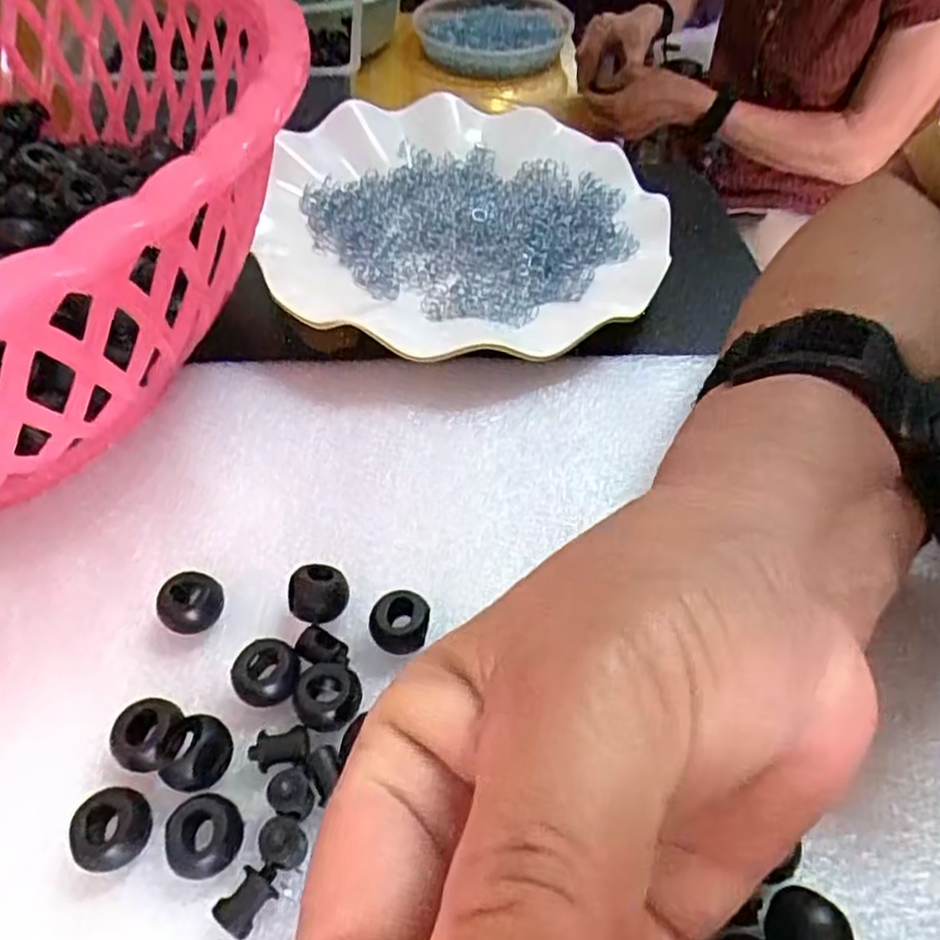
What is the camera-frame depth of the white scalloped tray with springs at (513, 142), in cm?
32.2
